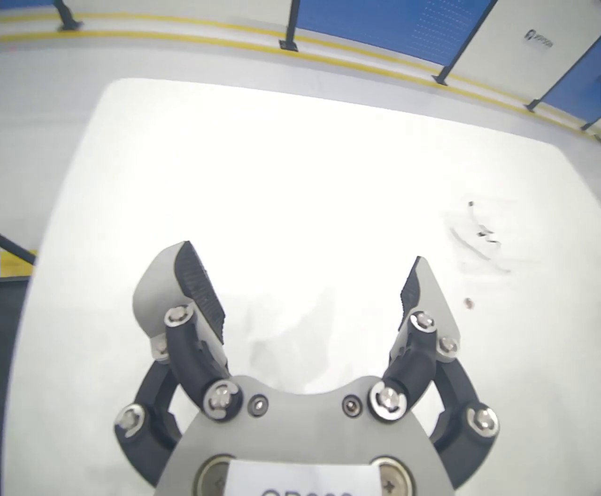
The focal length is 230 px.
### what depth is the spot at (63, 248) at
around 18.0cm

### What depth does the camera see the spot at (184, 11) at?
around 123.1cm

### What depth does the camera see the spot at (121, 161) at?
around 22.7cm

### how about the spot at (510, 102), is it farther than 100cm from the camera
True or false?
true

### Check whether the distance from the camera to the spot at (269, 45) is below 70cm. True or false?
false

